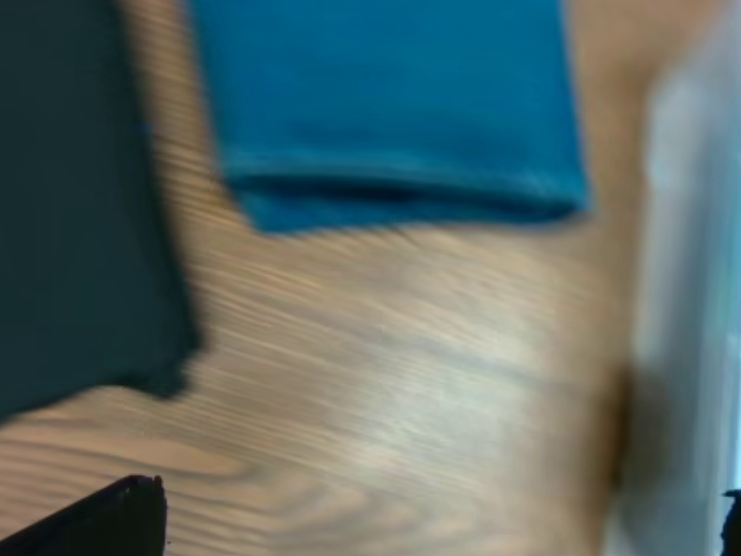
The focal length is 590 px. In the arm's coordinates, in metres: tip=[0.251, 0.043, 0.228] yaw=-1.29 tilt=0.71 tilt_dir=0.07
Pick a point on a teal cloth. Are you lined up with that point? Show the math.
Teal cloth: pixel (395, 97)
Going straight down, the gripper lands at: (363, 464)
Offset right in the image ~ 0.005 m
Offset up in the image ~ 0.188 m
Image right, in the arm's axes = (cos(yaw), sin(yaw)) = (cos(-1.29), sin(-1.29)) = (0.277, -0.961)
Image up, in the arm's axes = (-sin(yaw), cos(yaw)) = (0.961, 0.277)
Move = offset right * image right + offset up * image up = 0.005 * (0.277, -0.961) + 0.188 * (0.961, 0.277) = (0.182, 0.047) m
Target = tip + move = (0.251, 0.043) + (0.182, 0.047) = (0.433, 0.090) m
Distance to move = sqrt(0.182**2 + 0.047**2) = 0.188 m
Lined up (within 0.02 m)? 0.188 >= 0.02, so no
